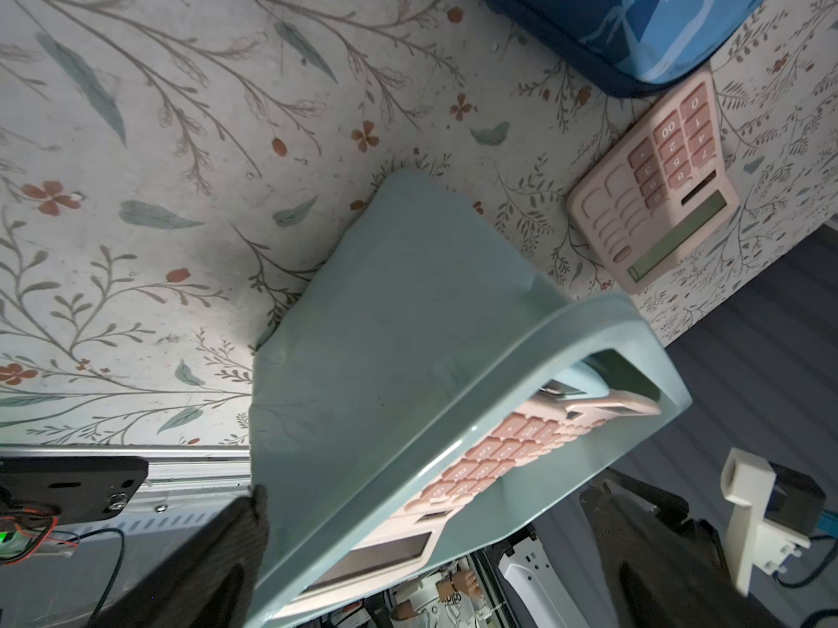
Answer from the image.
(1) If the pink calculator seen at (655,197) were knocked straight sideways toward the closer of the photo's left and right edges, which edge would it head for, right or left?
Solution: right
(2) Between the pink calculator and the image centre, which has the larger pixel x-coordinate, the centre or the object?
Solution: the object
